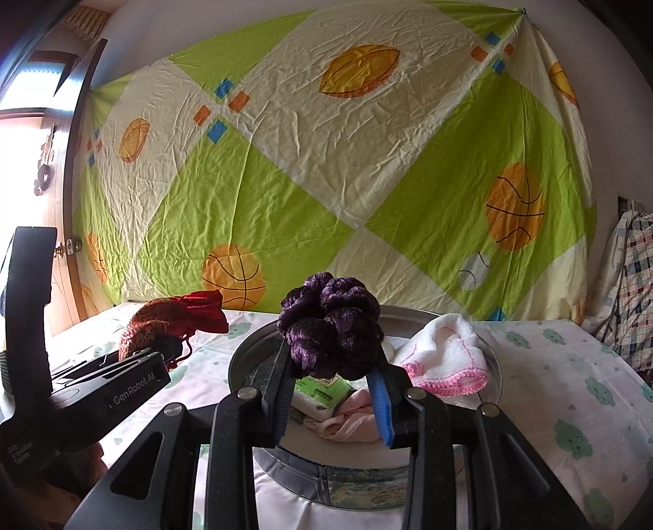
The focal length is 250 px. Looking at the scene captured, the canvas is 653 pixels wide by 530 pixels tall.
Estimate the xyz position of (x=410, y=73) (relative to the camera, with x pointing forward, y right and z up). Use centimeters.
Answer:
(30.3, 13.9, 35.7)

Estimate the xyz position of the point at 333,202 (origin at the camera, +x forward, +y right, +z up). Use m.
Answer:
(0.397, 0.006, 0.128)

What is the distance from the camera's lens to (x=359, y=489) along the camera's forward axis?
11.1 cm

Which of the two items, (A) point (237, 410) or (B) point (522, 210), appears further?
(B) point (522, 210)

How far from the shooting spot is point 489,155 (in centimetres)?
33.6

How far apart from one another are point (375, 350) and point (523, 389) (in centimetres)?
27.3

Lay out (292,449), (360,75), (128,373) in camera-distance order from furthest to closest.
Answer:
(360,75) → (292,449) → (128,373)

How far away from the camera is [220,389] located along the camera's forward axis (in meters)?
0.270

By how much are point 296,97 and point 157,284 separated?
52.5cm

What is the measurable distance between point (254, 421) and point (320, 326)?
4.6cm

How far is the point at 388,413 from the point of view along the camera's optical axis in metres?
0.069

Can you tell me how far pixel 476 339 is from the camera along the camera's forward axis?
213 millimetres

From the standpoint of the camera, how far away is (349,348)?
92 mm

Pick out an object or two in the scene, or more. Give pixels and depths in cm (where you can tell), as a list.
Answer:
- green-and-white packet [323, 387]: 21.8 cm
- table [551, 367]
- dark purple scrunchie [331, 326]: 10.0 cm
- round metal tray [245, 347]: 25.5 cm
- pouch [172, 318]: 16.7 cm

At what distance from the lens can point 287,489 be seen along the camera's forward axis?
0.141 m

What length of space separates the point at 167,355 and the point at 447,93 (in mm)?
519

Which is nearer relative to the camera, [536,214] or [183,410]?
[183,410]

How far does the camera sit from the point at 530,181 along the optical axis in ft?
1.052
